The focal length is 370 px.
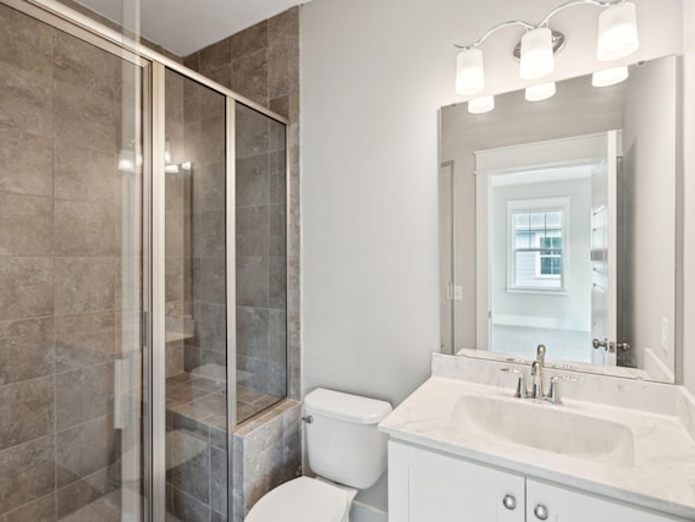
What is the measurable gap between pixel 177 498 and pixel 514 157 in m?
1.89

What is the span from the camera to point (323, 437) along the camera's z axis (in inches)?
62.5

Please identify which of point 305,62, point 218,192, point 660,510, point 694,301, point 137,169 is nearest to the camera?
point 660,510

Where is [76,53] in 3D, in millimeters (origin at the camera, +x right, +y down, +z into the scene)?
(-912, -698, 1217)

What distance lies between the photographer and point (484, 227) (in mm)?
1485

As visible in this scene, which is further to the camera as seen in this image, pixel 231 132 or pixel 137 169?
pixel 231 132

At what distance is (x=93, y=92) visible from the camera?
4.32ft

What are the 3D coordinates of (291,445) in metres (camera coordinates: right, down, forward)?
(-0.27, 0.88, 1.76)

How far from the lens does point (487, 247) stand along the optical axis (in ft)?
4.87

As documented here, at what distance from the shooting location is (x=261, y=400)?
1.78 metres

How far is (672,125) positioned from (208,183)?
1630mm

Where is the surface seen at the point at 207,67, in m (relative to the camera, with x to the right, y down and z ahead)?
(-0.83, -1.13, 2.15)

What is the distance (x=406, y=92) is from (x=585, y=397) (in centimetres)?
135

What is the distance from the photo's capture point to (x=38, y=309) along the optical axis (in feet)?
4.40

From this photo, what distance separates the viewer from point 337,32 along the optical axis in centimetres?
176

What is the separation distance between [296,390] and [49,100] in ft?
5.25

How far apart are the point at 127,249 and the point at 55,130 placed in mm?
529

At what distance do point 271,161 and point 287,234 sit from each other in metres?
0.37

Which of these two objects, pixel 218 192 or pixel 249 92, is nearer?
pixel 218 192

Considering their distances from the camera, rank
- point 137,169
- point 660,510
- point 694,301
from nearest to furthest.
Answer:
point 660,510
point 694,301
point 137,169

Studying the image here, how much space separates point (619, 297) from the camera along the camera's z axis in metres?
1.28

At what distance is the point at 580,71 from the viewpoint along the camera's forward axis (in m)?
1.30

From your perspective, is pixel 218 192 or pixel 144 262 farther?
pixel 218 192
